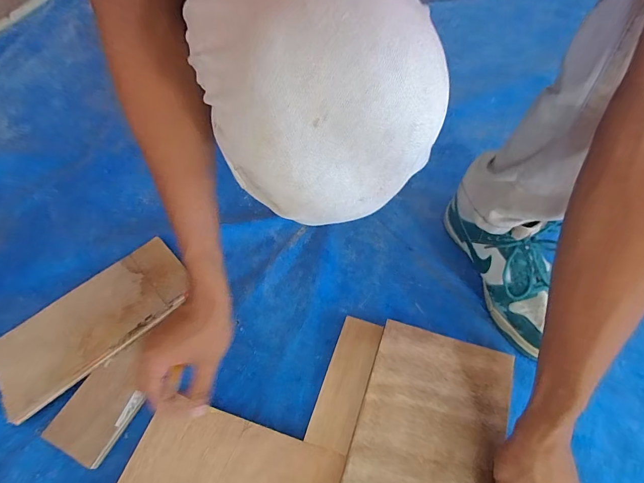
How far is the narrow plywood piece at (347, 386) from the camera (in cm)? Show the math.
Edges: (366, 321), (324, 448)
Real span ≈ 16.9 cm
Apparent span = √((366 − 324)² + (448 − 321)²) = 134 px
Focal length ≈ 360 px
Depth = focal length × real span / apparent span = 360 × 16.9 / 134 = 45.4 cm
